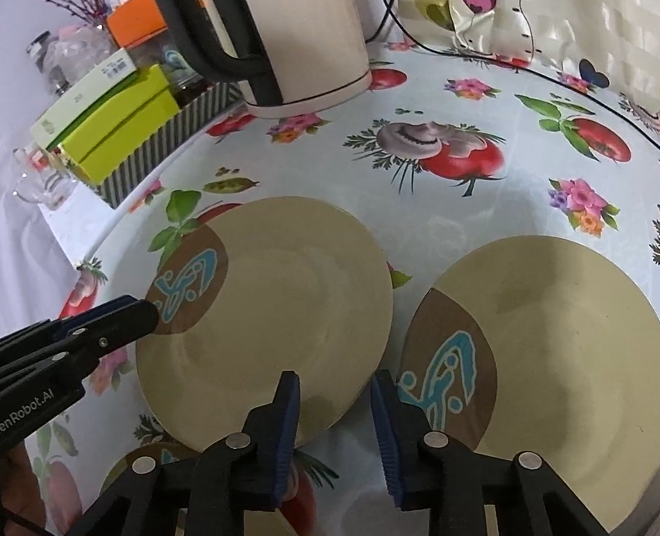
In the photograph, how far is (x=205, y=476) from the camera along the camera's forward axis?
0.189 feet

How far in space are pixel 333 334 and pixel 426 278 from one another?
2.23 inches

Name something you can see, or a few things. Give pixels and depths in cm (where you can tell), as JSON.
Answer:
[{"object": "kettle", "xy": [292, 27]}, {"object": "green box", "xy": [118, 120], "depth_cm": 27.8}]

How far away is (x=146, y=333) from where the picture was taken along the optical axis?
5.79 inches

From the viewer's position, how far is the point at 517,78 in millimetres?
267

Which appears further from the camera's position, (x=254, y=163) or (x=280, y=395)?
(x=254, y=163)

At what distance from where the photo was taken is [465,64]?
0.300m

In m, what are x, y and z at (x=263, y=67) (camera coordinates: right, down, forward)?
(-0.059, -0.182, 0.239)

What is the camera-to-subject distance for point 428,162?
0.676 feet

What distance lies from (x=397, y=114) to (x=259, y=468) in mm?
273

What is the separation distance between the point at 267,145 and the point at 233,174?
0.137 ft

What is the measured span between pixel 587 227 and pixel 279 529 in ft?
0.773

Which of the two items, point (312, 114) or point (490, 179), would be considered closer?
point (490, 179)

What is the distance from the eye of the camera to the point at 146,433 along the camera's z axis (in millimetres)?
146

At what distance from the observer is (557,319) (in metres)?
0.119

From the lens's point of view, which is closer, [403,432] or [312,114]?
[403,432]

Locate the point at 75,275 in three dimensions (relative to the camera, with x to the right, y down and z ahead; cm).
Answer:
(-28.3, 0.0, 26.7)

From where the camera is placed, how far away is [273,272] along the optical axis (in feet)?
0.572
